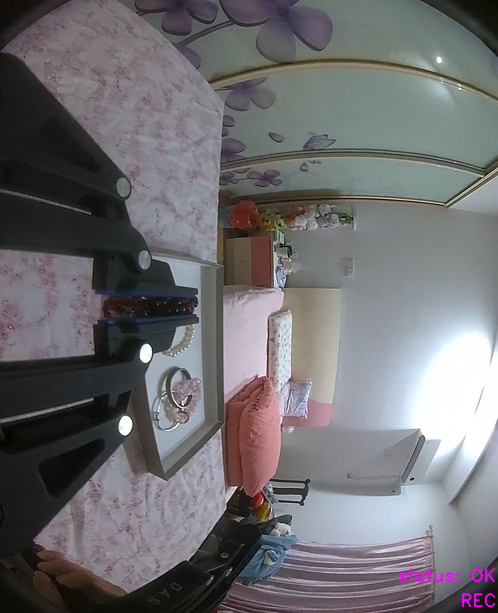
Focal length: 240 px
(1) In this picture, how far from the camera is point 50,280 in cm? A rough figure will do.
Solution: 16 cm
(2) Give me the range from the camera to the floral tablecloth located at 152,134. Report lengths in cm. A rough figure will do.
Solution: 26 cm
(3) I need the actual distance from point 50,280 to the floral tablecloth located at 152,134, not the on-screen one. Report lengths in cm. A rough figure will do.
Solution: 25 cm
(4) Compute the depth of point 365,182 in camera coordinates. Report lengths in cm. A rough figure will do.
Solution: 158 cm
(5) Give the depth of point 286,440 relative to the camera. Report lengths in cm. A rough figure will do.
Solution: 244 cm
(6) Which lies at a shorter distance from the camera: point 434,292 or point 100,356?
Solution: point 100,356
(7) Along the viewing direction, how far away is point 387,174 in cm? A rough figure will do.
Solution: 134 cm
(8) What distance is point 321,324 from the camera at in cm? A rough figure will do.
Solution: 216 cm
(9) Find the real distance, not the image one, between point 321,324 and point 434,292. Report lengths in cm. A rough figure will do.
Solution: 125 cm
